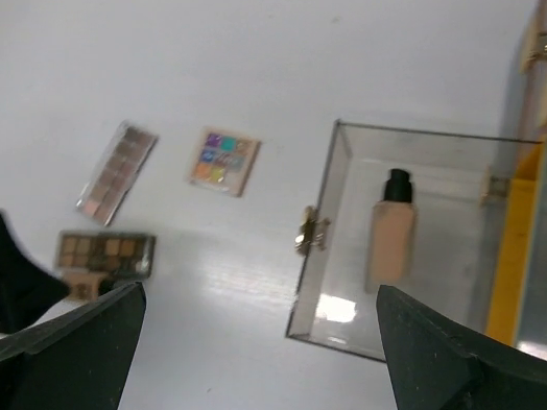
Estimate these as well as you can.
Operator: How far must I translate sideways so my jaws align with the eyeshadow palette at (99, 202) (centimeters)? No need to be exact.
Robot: Approximately 21 centimeters to the left.
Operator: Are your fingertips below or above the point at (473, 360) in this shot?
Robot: In the shot, the fingertips are above the point at (473, 360).
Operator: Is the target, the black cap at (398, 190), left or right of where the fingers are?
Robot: Pretty sure it's right.
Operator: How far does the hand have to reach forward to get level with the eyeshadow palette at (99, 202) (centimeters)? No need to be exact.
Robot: The eyeshadow palette at (99, 202) is 28 centimeters ahead.
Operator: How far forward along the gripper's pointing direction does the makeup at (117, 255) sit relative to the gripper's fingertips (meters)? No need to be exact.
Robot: 0.22 meters forward.
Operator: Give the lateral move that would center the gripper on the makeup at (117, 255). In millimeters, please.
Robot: For the makeup at (117, 255): 181 millimeters to the left.
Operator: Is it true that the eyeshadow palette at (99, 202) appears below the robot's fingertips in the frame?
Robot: No.
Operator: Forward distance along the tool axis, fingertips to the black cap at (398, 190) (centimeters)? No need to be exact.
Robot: Around 15 centimeters forward.
